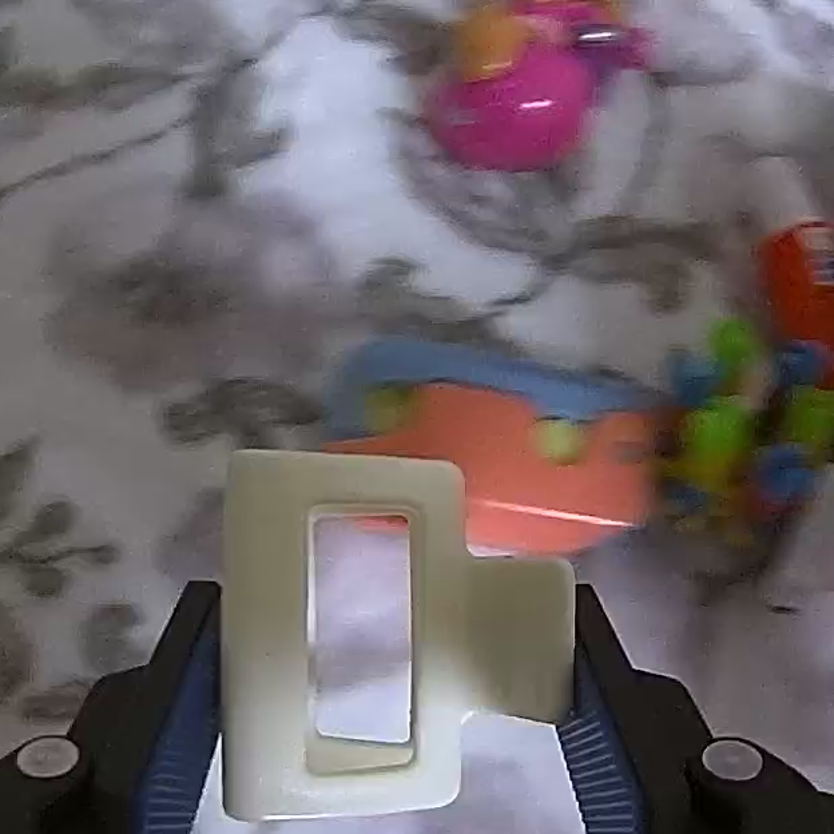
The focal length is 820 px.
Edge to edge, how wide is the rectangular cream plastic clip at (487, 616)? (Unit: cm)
4.6 cm.
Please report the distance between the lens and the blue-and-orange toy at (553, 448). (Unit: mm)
170 mm.
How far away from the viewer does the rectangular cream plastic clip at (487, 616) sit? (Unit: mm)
109 mm.
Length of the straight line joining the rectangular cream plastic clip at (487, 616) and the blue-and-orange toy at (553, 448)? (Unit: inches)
2.6 in.
